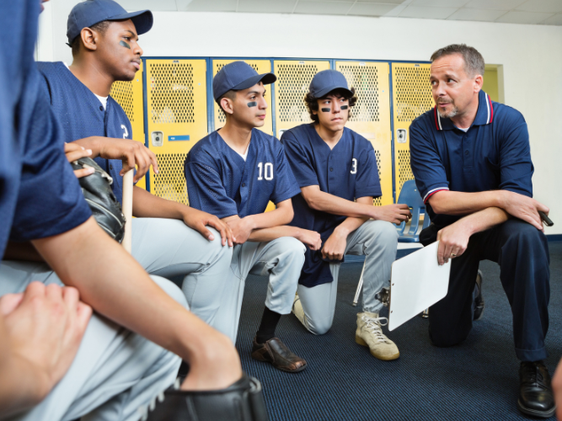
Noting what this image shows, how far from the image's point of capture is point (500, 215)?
1.52m

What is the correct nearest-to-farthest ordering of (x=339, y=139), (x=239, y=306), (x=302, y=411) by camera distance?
(x=302, y=411) < (x=239, y=306) < (x=339, y=139)

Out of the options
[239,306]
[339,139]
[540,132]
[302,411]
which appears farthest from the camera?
[540,132]

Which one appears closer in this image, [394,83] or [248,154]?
[248,154]

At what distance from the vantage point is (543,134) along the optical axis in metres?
5.00

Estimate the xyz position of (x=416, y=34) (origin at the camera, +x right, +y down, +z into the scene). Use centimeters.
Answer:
(156, -202, 465)

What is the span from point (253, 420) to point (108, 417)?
0.29 m

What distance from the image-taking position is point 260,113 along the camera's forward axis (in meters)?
2.02

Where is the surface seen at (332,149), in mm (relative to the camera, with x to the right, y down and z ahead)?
(287, -342, 2254)

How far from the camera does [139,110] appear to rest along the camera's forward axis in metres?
3.95

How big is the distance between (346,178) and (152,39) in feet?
9.58

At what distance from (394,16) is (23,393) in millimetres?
5076

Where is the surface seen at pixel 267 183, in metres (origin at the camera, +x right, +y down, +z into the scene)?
(-0.07, -0.13, 1.97)

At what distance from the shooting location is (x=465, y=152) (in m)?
1.80

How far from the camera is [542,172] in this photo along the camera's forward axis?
502 centimetres

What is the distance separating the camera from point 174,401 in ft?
1.53

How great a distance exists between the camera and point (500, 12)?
4614mm

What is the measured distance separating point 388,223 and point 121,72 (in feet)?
4.58

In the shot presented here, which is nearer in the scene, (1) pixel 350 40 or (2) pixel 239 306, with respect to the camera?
(2) pixel 239 306

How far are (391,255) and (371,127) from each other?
107 inches

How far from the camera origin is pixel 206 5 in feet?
13.3

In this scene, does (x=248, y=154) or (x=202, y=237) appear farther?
(x=248, y=154)

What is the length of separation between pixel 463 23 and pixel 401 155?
1837 millimetres
